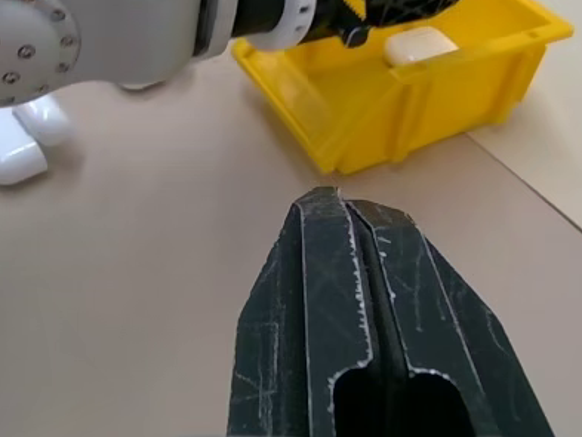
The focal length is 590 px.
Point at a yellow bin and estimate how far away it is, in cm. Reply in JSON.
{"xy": [359, 113], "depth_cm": 30.0}
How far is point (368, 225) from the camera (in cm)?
7.7
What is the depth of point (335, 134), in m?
0.306
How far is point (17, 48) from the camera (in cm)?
19.7
